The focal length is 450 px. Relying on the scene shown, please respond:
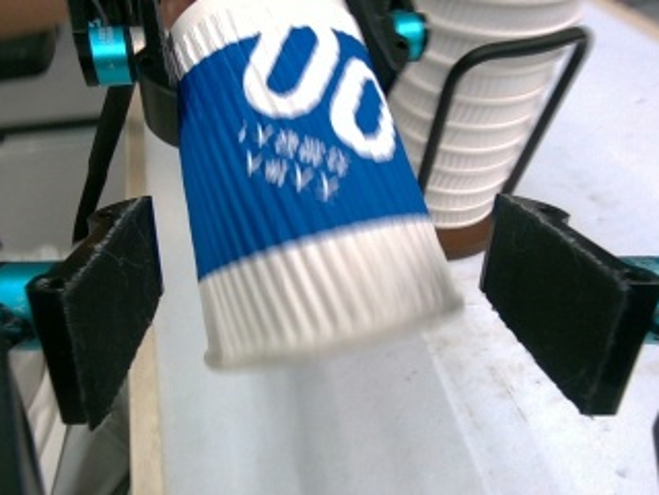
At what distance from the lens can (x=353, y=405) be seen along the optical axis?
0.703 feet

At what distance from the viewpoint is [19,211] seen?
1166 millimetres

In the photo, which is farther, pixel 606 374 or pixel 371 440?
pixel 371 440

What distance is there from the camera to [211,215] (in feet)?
0.35

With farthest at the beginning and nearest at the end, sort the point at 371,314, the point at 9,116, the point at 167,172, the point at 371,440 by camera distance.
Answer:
the point at 9,116 > the point at 167,172 > the point at 371,440 > the point at 371,314

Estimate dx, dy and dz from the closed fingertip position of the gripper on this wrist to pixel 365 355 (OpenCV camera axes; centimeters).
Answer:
(2.0, 4.9, 11.9)

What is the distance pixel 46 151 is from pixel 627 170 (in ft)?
4.94

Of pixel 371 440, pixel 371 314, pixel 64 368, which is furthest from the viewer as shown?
pixel 371 440

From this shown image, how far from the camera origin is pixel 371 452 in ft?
0.66

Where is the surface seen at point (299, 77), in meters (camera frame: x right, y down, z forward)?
(-0.008, -0.042, 0.109)

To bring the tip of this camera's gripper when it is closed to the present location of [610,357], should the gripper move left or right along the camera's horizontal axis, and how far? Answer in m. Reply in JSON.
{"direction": "right", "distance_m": 0.047}

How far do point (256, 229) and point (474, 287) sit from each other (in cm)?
19.1

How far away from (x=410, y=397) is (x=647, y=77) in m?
0.40

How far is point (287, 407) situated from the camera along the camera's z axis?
0.21 meters

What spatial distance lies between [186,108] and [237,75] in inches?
0.62

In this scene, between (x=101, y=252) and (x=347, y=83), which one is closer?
(x=101, y=252)

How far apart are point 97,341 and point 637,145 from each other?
407mm

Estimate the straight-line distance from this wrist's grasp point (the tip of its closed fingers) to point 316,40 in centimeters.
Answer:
5.9

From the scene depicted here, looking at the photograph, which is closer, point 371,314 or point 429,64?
point 371,314

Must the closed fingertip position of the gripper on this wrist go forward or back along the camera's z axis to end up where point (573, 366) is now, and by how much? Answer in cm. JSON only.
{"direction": "back", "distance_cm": 3.0}

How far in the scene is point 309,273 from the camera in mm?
100

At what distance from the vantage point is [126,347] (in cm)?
8.6

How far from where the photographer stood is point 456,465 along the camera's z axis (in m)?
0.20

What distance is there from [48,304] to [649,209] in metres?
0.36

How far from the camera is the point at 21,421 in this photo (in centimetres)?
4.8

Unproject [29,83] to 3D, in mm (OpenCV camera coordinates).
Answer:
(-1098, -601, 1529)

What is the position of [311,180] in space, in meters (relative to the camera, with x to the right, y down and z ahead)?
(-0.004, -0.016, 0.104)
